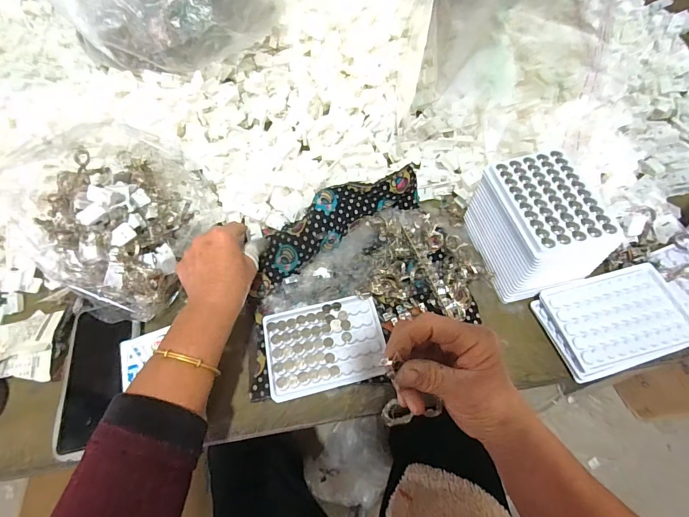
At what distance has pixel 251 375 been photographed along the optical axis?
0.41 meters

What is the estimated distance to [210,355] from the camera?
0.33 m

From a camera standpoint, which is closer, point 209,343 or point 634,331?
point 209,343

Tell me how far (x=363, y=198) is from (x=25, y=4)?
2.645ft

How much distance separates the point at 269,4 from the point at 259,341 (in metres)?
0.51

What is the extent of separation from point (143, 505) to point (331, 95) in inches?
21.86

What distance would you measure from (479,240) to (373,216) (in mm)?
137

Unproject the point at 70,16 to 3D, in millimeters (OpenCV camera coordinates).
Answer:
(-362, -319, 482)

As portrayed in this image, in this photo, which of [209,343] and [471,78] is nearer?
[209,343]

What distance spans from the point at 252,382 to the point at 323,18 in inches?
21.83

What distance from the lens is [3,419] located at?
41.1 cm

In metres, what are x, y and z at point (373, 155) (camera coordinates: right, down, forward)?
(0.043, -0.152, 0.538)

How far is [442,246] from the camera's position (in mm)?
469

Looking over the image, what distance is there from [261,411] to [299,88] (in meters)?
0.48

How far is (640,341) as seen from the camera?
0.38 metres

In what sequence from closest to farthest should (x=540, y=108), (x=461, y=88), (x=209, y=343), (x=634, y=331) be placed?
1. (x=209, y=343)
2. (x=634, y=331)
3. (x=540, y=108)
4. (x=461, y=88)

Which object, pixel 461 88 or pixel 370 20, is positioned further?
pixel 370 20

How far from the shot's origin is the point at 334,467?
0.88 metres

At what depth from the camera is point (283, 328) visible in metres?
0.42

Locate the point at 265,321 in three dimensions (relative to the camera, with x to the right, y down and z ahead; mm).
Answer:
(-91, 72, 420)

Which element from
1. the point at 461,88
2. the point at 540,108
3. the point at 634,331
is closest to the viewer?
the point at 634,331

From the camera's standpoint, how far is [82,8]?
479 millimetres

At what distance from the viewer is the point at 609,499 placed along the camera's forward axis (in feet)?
0.90
